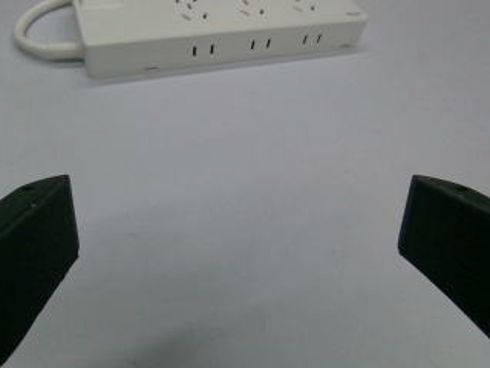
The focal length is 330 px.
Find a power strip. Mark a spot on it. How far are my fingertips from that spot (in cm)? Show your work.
Where the fingertips would meet: at (246, 203), depth ≈ 11.2 cm
Power strip: at (213, 31), depth ≈ 21.9 cm
Forward = object depth - fingertip depth = 21.9 - 11.2 = 10.7 cm
Right of the fingertips ≈ -1.1 cm
Down from the fingertips ≈ -10.7 cm
Straight-line distance = sqrt(forward^2 + right^2 + down^2) = sqrt(10.7^2 + (-1.1)^2 + (-10.7)^2) = 15.2 cm
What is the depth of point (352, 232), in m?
0.169
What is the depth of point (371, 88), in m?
0.241
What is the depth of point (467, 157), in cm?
21.1
